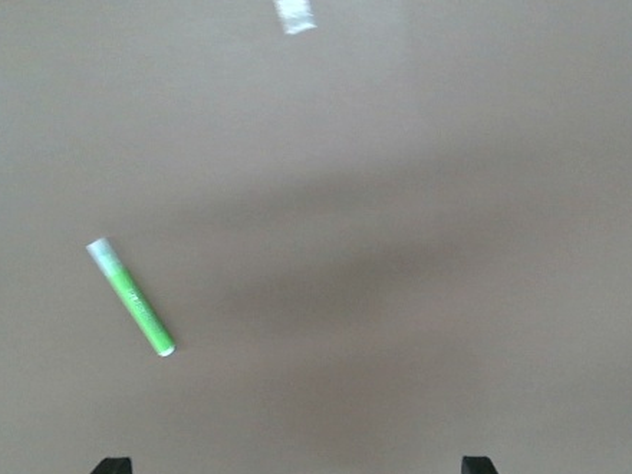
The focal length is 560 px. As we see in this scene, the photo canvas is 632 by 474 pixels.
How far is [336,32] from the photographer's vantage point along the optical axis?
0.476 m

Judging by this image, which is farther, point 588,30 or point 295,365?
point 295,365

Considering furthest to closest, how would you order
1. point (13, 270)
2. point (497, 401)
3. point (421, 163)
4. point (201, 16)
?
point (497, 401) > point (13, 270) > point (421, 163) > point (201, 16)

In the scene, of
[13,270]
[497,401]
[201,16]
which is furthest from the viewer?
[497,401]

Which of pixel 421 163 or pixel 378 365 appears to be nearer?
pixel 421 163

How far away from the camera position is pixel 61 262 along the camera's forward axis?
539 millimetres

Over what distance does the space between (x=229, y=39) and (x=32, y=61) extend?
169 millimetres

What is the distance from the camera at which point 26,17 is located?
0.475 meters

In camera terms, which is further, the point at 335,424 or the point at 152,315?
the point at 335,424

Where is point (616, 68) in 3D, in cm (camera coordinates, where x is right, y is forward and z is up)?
(26.4, 48.2, 14.8)

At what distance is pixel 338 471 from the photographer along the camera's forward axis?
61.1 centimetres

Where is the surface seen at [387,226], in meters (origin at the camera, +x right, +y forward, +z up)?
(0.068, 0.526, 0.010)

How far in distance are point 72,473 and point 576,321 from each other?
568 millimetres

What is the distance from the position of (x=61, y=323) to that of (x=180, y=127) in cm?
23.5

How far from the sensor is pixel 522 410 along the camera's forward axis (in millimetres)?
586

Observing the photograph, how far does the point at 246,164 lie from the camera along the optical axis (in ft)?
1.673

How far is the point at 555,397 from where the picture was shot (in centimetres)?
58.2

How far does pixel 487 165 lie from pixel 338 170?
0.137 m

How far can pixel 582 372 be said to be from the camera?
0.572 metres

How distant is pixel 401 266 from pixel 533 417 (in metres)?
0.233

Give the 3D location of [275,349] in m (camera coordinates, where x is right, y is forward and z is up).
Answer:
(-0.041, 0.566, -0.115)

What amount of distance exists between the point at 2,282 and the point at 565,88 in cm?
55.7

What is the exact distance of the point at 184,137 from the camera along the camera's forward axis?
1.650 feet
